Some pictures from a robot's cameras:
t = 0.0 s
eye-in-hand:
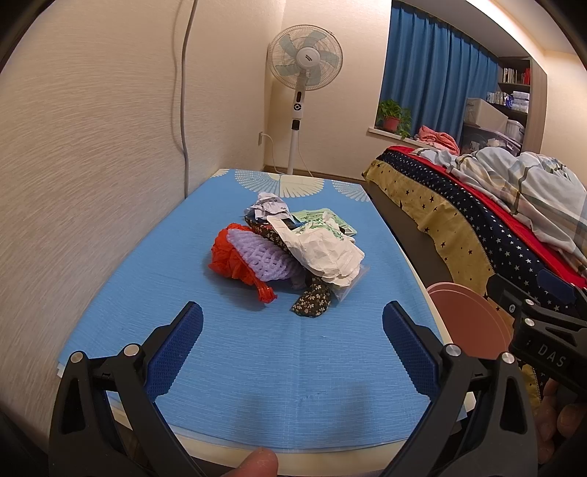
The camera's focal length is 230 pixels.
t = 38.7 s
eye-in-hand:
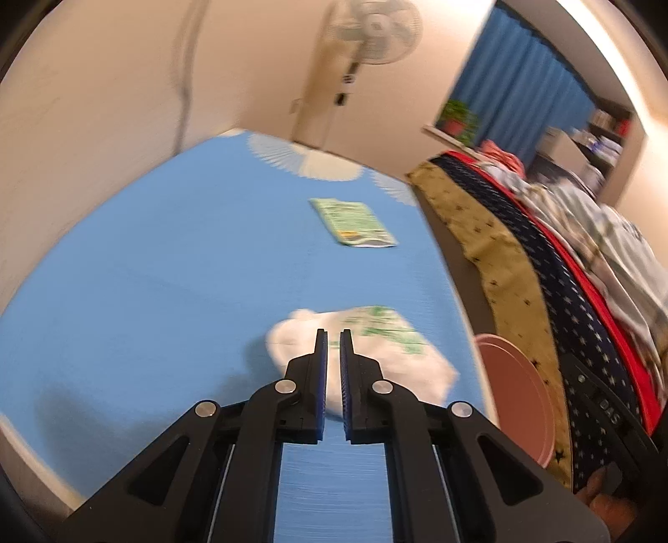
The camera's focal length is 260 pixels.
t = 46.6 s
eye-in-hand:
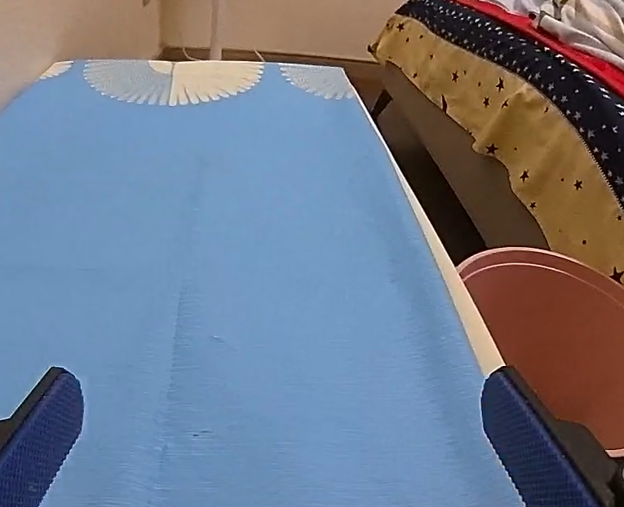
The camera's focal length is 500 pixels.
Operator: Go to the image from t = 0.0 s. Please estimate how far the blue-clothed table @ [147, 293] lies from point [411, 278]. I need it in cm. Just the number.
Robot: 38.8
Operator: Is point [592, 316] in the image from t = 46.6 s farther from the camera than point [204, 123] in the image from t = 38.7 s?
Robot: Yes
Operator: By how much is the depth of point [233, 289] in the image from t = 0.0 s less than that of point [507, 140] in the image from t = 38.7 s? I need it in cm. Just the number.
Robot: 147.9
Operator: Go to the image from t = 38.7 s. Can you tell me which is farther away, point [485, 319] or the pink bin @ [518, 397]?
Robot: point [485, 319]
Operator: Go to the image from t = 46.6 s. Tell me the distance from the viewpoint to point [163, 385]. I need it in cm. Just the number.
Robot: 26.8
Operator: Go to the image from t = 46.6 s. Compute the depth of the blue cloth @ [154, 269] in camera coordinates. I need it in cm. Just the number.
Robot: 34.5
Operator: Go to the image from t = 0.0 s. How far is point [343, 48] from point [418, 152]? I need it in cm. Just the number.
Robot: 101.7
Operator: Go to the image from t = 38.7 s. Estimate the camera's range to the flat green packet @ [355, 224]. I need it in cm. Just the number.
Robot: 37.3
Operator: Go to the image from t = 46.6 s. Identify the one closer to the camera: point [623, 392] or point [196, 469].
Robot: point [196, 469]
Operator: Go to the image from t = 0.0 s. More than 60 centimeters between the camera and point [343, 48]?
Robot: Yes
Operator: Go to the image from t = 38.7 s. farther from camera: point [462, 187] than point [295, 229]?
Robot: Yes
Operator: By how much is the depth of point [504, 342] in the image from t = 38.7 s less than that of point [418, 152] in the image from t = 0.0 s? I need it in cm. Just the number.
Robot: 50.3
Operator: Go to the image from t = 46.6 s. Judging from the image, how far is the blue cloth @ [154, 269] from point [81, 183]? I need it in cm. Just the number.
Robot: 14.6
